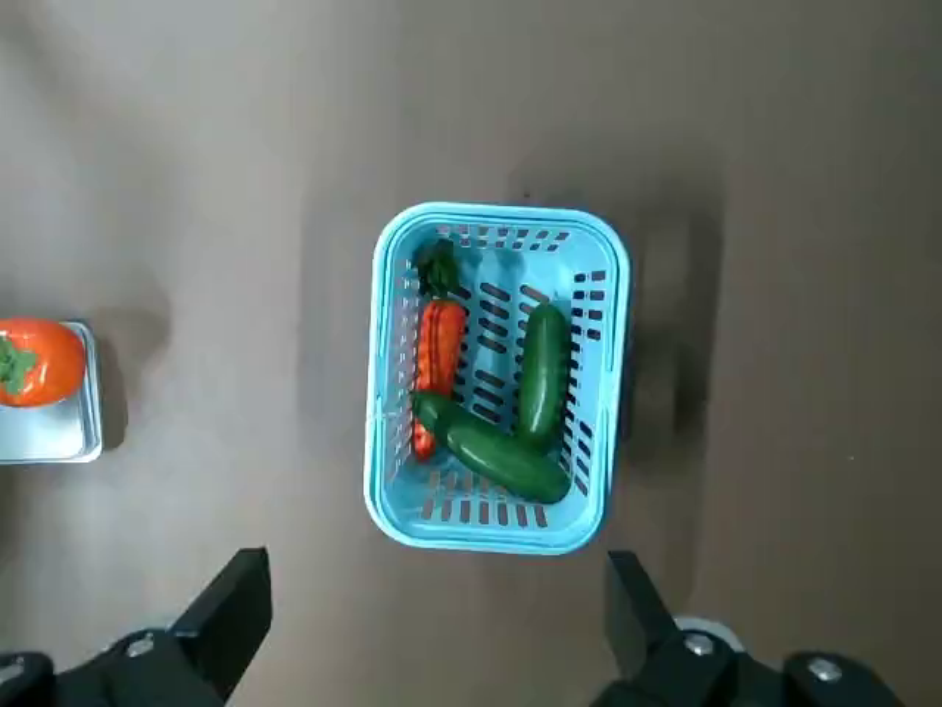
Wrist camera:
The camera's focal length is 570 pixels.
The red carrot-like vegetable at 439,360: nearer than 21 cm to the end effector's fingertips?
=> no
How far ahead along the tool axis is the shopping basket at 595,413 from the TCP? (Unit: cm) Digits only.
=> 32.1
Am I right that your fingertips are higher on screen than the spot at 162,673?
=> yes
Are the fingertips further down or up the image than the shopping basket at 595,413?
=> down
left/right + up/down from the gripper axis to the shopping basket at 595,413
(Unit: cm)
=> right by 11.0, down by 3.0
